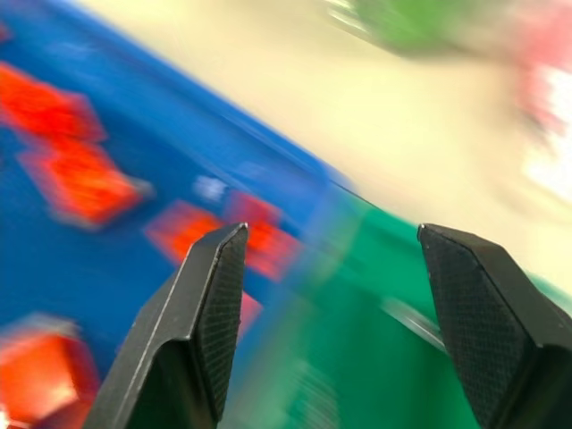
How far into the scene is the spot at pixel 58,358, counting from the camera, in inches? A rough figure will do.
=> 6 inches
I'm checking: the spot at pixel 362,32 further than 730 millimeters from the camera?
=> no
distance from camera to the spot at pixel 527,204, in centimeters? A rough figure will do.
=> 28 centimeters
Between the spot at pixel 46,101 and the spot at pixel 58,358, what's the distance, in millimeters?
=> 167 millimeters
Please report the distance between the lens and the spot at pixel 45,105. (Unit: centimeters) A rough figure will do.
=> 23 centimeters
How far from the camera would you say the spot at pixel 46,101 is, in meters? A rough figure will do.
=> 0.23 meters
